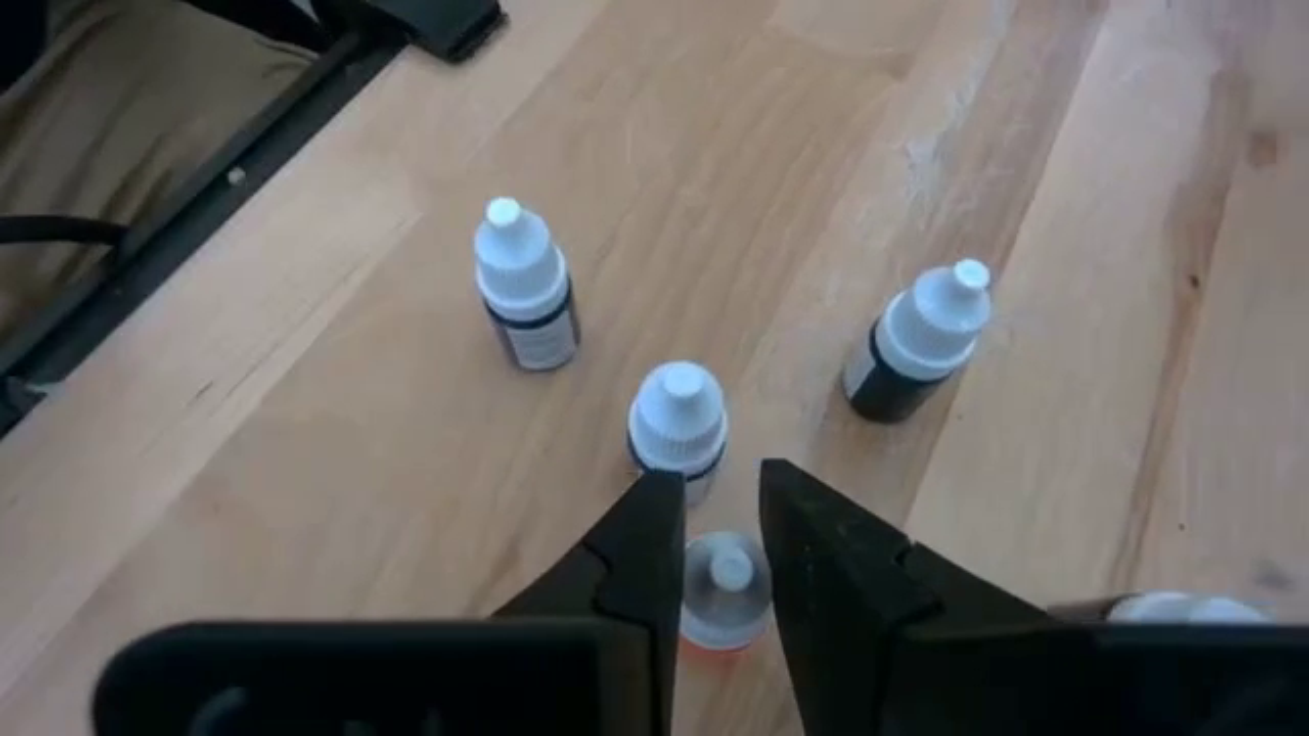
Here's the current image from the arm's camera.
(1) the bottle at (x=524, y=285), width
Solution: I'd put it at 1.7 centimeters.
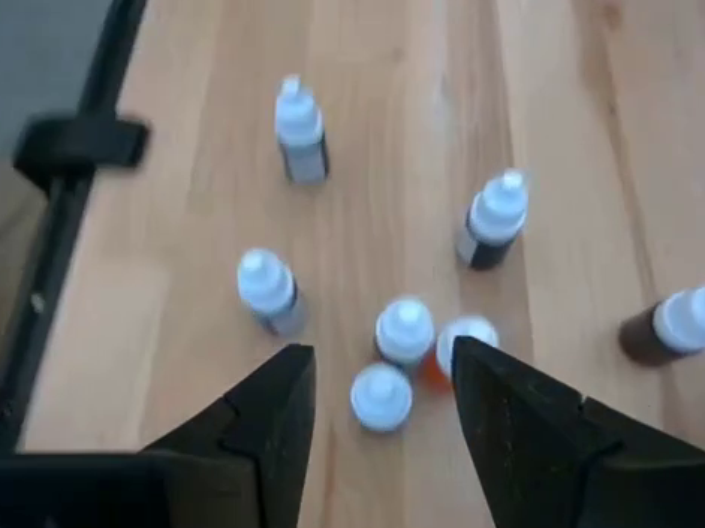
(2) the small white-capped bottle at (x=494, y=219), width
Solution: I'd put it at 1.8 centimeters.
